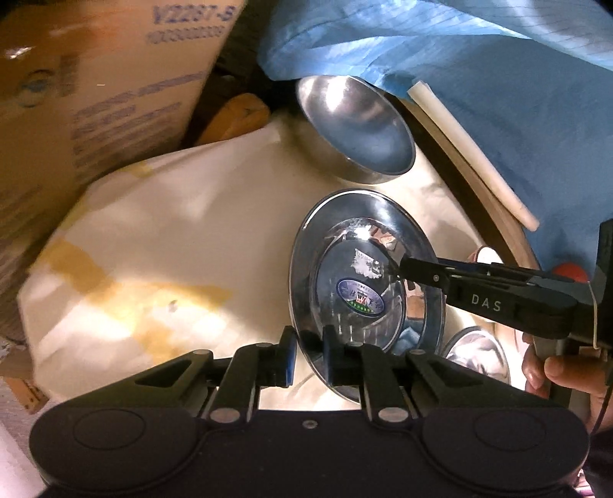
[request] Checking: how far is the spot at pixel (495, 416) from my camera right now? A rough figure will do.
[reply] 5 centimeters
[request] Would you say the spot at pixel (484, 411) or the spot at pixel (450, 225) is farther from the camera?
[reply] The spot at pixel (450, 225)
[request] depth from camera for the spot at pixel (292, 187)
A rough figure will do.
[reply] 21 centimeters
